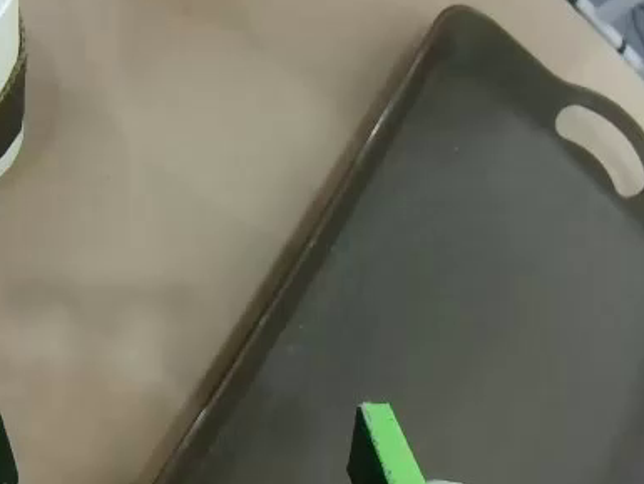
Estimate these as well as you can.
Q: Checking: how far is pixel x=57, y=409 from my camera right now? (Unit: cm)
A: 24.3 centimeters
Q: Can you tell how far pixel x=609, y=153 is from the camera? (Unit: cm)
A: 38.6 centimeters
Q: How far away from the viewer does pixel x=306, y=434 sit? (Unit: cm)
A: 28.1 centimeters
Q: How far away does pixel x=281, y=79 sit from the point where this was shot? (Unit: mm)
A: 307 millimeters
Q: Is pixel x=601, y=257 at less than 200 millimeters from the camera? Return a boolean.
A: false
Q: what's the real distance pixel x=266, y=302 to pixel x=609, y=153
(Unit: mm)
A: 264 millimeters
